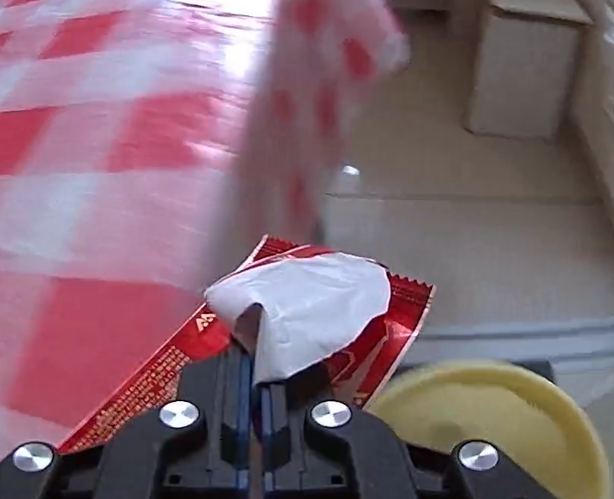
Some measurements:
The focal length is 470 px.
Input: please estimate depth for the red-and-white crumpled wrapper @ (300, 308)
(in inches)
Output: 4.4 inches
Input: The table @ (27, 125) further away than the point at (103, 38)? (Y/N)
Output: N
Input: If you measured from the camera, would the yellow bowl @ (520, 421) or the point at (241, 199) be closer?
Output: The point at (241, 199)
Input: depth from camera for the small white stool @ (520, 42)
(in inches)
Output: 24.8 inches
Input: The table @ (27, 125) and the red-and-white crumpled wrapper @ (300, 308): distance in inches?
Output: 8.4 inches
